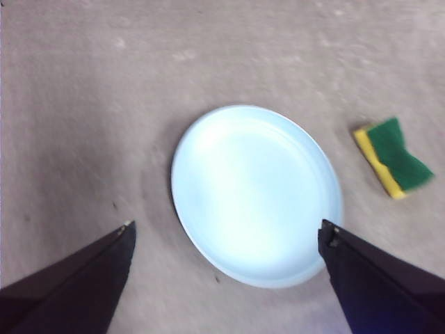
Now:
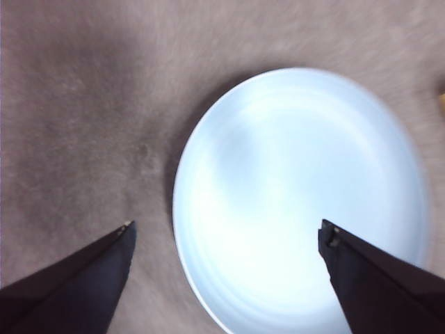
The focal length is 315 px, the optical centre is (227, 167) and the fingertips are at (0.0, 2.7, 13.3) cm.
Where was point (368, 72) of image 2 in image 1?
[303, 116]
